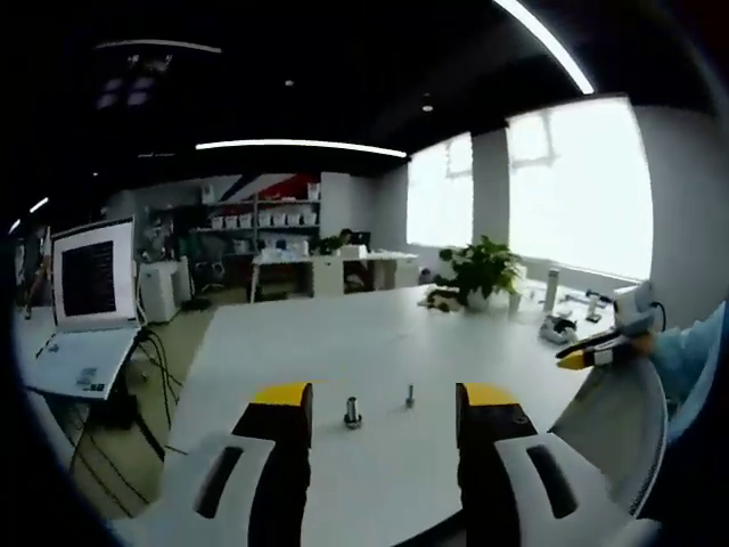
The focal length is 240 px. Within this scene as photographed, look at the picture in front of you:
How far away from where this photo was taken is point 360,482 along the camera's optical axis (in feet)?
0.885

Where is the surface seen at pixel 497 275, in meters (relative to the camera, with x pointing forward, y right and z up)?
(1.033, 0.540, 0.015)

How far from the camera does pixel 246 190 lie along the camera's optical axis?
16.098ft

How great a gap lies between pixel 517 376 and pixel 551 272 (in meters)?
0.814

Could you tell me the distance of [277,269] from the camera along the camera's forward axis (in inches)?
191.67

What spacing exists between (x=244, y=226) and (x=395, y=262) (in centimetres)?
363.5

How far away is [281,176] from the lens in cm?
520.9

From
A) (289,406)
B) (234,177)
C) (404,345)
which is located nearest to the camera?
(289,406)

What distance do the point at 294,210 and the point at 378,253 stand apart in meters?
2.722

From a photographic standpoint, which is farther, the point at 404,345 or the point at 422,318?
the point at 422,318

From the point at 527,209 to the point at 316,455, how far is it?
2858mm

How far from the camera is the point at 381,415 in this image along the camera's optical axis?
0.435 metres

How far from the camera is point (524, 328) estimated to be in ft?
2.837

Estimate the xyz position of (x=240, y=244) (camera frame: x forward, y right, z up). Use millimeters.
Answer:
(4784, -3151, 767)

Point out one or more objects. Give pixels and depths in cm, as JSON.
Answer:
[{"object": "white table", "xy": [342, 342], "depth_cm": 76.9}, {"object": "thin threaded stud", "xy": [410, 397], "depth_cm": 46.1}]

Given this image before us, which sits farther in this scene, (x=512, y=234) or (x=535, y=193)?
(x=512, y=234)

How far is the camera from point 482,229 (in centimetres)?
296.4

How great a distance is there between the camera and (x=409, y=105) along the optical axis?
2855 millimetres
